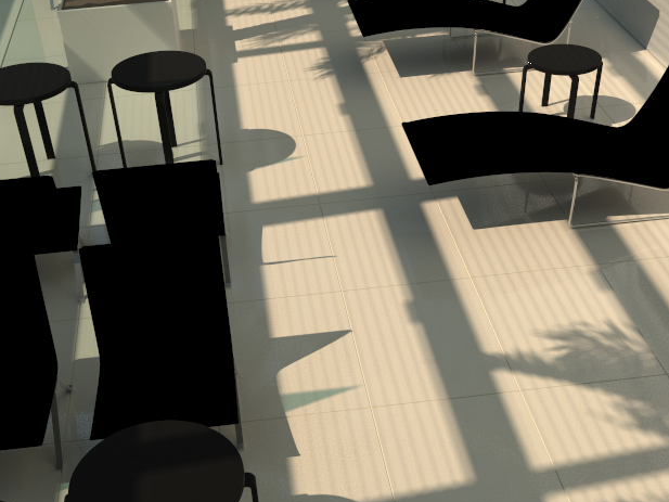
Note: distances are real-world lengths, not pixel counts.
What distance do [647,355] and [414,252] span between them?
170 centimetres

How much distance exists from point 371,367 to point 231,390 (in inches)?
37.7

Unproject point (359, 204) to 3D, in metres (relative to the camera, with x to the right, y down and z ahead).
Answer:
(0.18, -0.32, 6.93)

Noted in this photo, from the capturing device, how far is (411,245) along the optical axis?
21.1 feet

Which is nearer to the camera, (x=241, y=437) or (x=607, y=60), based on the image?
(x=241, y=437)

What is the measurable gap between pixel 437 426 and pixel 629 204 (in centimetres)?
271

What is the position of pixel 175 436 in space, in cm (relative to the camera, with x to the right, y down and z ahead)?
(-65, 74, 376)

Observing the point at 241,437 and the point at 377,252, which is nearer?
the point at 241,437

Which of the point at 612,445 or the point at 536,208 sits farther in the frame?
the point at 536,208

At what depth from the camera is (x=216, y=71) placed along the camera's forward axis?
30.0 feet

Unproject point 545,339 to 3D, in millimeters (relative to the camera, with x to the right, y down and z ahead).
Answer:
(1222, 515, 5498)

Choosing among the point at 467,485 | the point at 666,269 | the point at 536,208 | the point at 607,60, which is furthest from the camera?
the point at 607,60

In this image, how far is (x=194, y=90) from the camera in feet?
28.8

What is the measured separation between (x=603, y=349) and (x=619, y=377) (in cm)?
26

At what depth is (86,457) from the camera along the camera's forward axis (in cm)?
367

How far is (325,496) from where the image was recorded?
176 inches

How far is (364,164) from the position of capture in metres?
7.45

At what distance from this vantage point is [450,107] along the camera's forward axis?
826cm

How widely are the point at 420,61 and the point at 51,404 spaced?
556 centimetres

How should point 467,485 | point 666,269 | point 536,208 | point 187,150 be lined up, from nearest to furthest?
point 467,485 → point 666,269 → point 536,208 → point 187,150

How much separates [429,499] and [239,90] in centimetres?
518

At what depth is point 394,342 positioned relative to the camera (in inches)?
218

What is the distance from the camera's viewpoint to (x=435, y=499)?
4.44m
